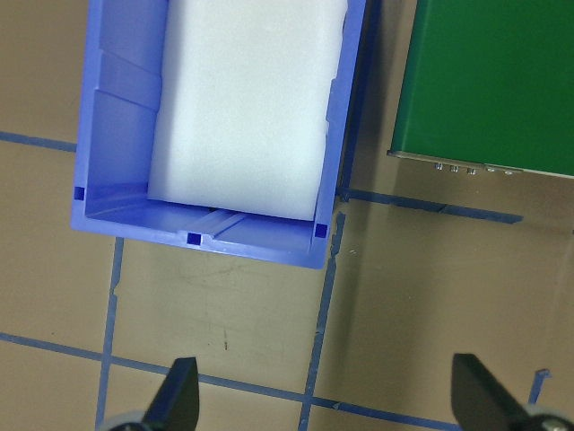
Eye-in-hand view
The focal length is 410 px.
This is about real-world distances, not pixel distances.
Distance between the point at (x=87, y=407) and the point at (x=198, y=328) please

Roughly 7.1 inches in a straight line.

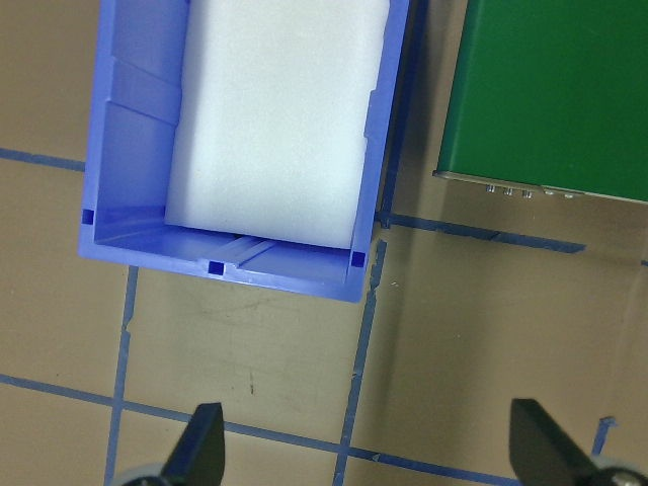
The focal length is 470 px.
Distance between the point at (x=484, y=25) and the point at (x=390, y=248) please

Roughly 7.9 inches in a straight line.

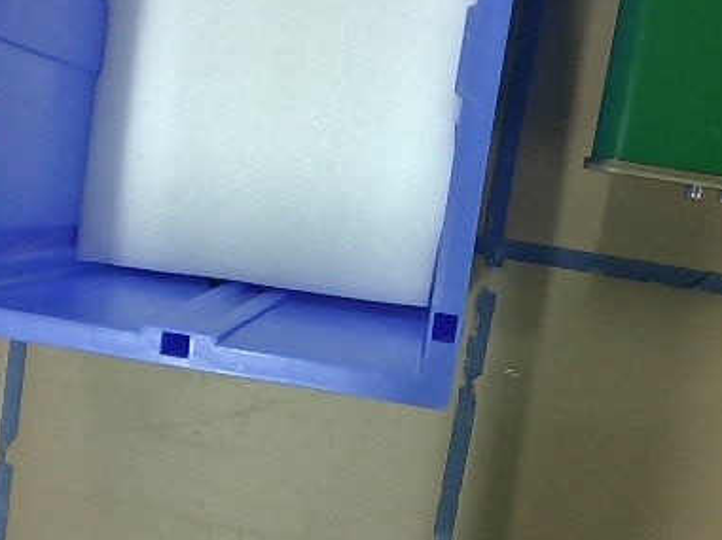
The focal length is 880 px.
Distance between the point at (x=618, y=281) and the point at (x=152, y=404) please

Roughly 9.9 inches in a straight line.

